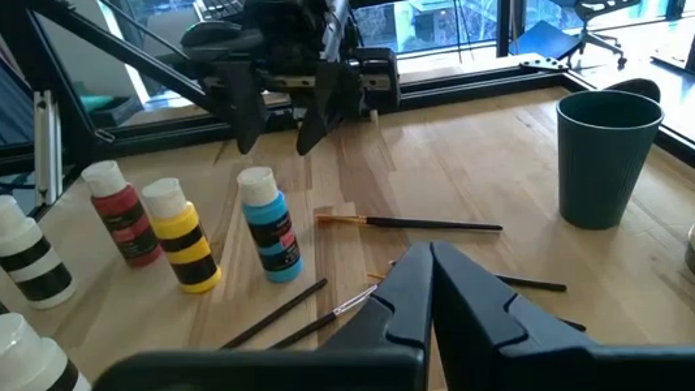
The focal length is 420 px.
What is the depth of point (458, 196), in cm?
44.5
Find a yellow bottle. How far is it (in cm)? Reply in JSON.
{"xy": [175, 218], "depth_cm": 32.2}
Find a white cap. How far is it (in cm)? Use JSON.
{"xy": [255, 179], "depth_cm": 31.6}
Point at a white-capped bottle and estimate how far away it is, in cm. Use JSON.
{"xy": [16, 241], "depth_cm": 32.5}
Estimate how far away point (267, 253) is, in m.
0.34
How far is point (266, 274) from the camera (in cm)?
36.1
